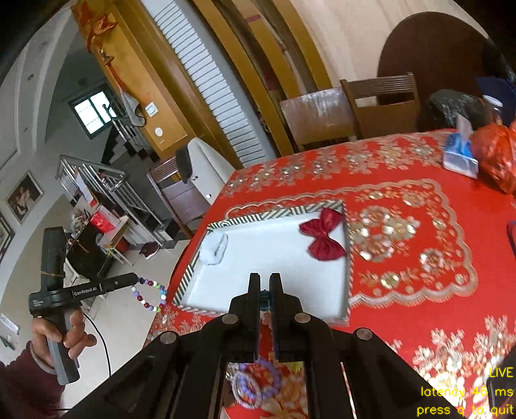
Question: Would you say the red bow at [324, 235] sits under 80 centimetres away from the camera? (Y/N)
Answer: Y

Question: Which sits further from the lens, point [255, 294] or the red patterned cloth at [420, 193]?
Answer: The red patterned cloth at [420, 193]

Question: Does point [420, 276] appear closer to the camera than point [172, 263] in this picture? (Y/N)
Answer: Y

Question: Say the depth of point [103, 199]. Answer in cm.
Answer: 218.6 centimetres

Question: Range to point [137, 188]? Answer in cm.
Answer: 241.1 centimetres

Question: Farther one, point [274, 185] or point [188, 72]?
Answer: Point [188, 72]

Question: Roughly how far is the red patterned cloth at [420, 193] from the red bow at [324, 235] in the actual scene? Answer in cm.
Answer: 23.8 centimetres

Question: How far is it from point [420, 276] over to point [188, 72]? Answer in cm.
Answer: 132.9 centimetres

